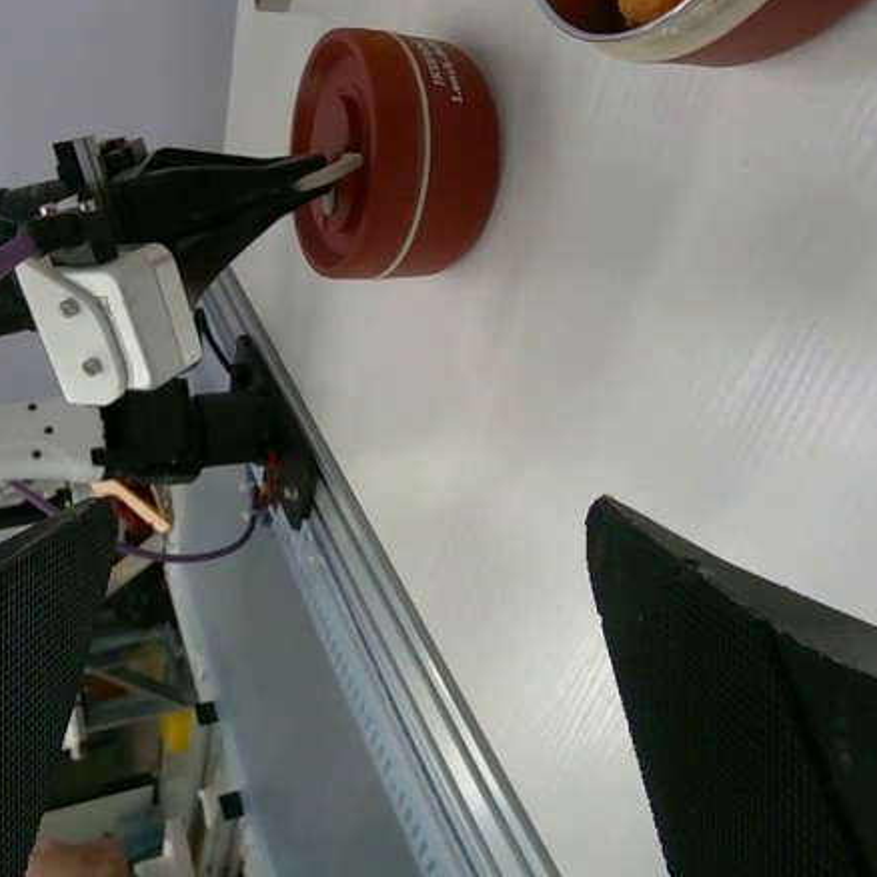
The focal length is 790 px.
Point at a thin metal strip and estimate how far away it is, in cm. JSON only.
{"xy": [495, 831], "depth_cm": 40.5}
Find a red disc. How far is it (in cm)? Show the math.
Location: (401, 101)
Endpoints: (395, 35), (395, 275)
Apparent size = 275 - 35 = 240 px
Actual size ≈ 10.7 cm
Distance from the camera = focal length * actual size / apparent size = 790 * 10.7 / 240 = 35.2 cm
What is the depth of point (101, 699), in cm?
410.2
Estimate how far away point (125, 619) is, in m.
3.936
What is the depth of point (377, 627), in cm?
52.0
